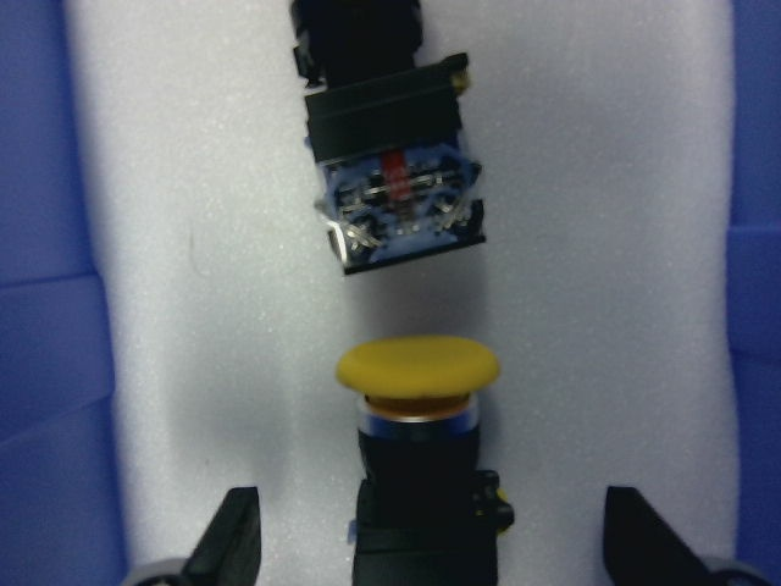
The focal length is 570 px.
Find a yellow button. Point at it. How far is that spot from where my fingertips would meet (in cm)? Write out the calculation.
Where the fingertips would meet: at (437, 498), depth ≈ 16.0 cm
Yellow button: at (410, 366), depth ≈ 13.3 cm
Forward = object depth - fingertip depth = 13.3 - 16.0 = -2.7 cm
Right of the fingertips ≈ -0.8 cm
Down from the fingertips ≈ -4.1 cm
Total distance = sqrt(forward^2 + right^2 + down^2) = sqrt((-2.7)^2 + (-0.8)^2 + (-4.1)^2) = 5.0 cm
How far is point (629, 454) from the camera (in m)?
0.16
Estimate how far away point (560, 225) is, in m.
0.15
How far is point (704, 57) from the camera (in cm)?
14.6
